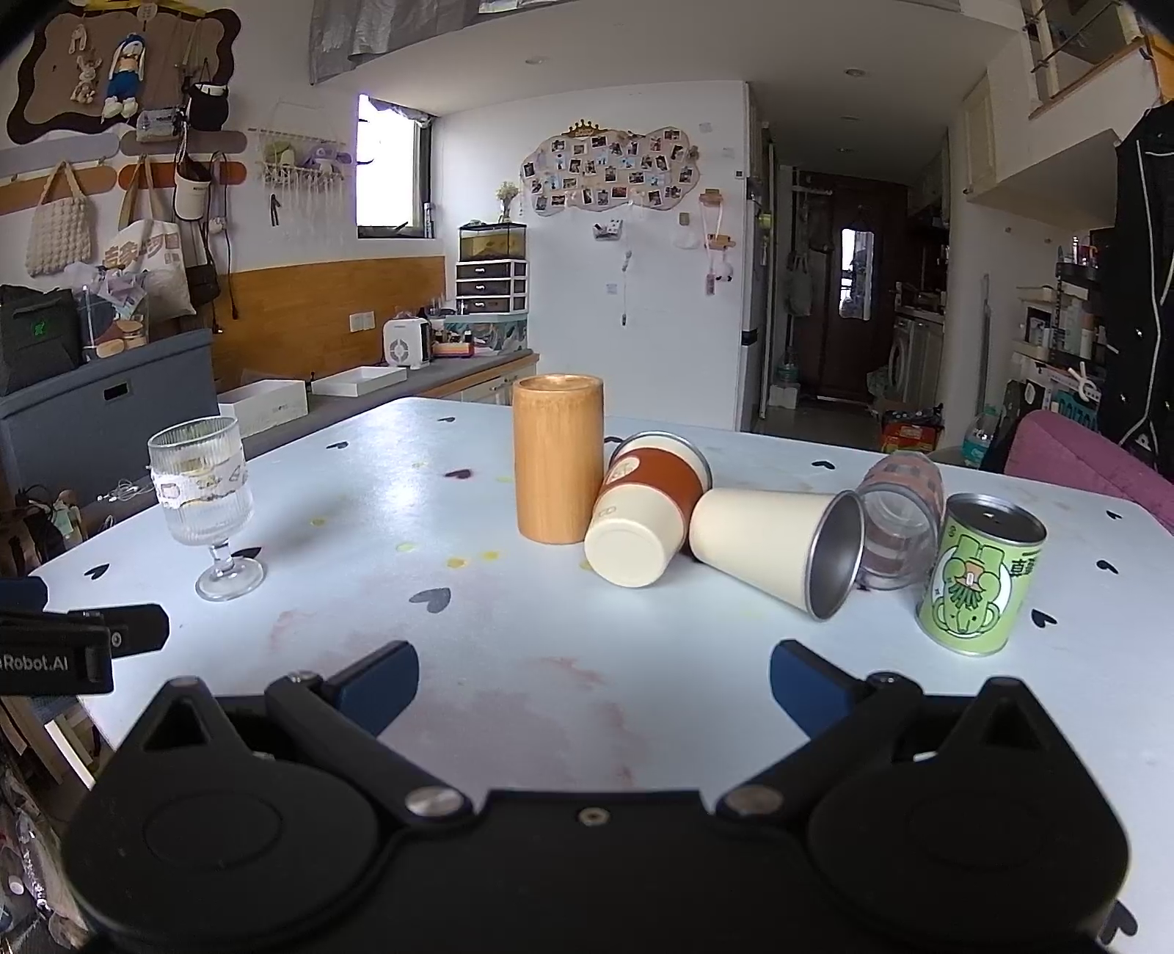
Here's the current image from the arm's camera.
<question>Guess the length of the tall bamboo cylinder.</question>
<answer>0.136 metres</answer>
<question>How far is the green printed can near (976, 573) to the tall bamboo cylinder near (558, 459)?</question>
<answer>0.297 metres</answer>
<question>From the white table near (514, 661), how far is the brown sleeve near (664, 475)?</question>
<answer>0.168 metres</answer>
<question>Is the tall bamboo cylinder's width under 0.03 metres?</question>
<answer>No</answer>
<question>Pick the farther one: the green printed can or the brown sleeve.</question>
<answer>The brown sleeve</answer>
